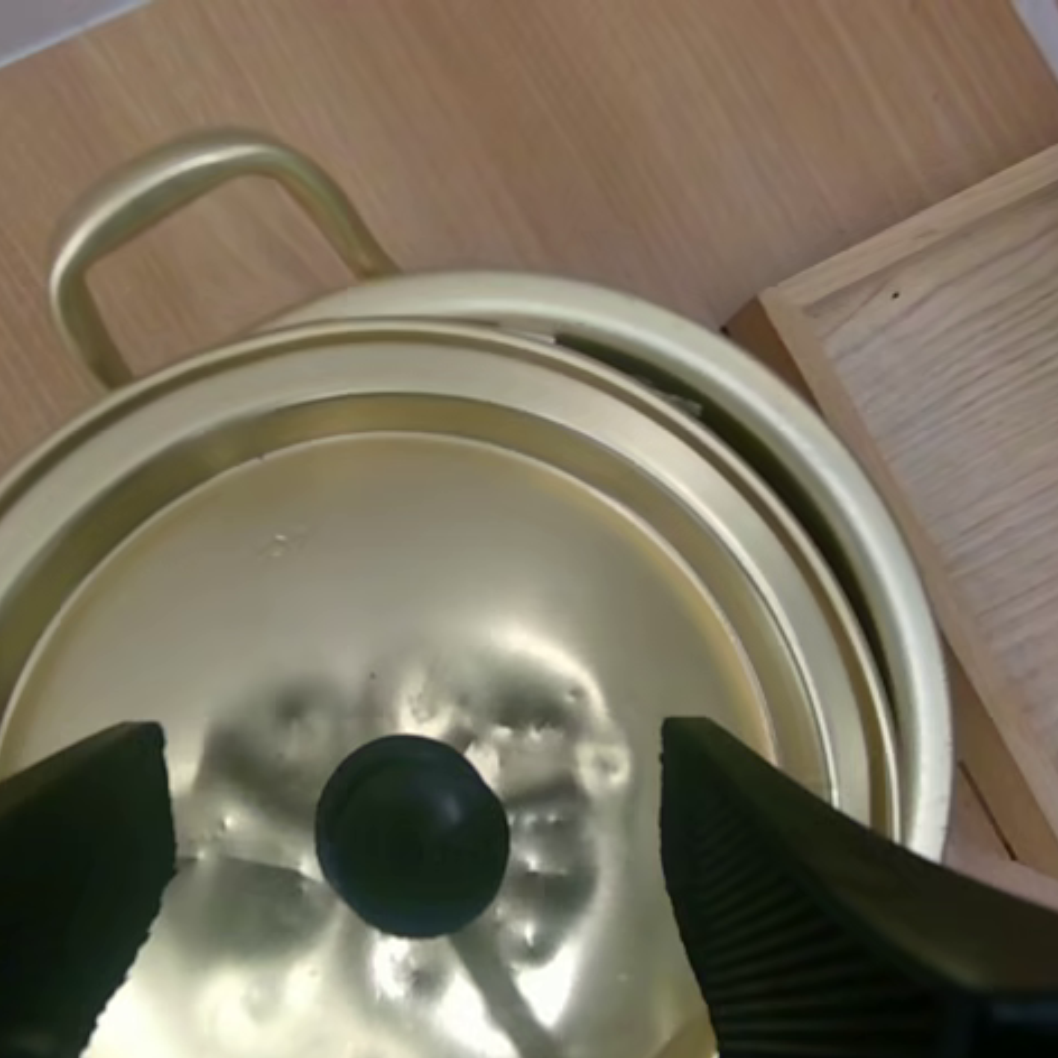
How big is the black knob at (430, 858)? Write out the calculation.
Actual span ≈ 2.9 cm
Edge pixels: (344, 759), (478, 913)
Apparent span = √((478 - 344)² + (913 - 759)²) = 204 px
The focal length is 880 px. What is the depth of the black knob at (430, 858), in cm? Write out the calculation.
Depth = focal length · actual span / apparent span = 880 · 2.9 / 204 = 12.5 cm
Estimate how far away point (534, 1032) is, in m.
0.144
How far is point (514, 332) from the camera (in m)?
0.159
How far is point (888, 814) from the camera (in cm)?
15.3
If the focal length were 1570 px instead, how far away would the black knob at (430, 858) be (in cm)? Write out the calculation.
Depth = focal length · actual span / apparent span = 1570 · 2.9 / 204 = 22.3 cm
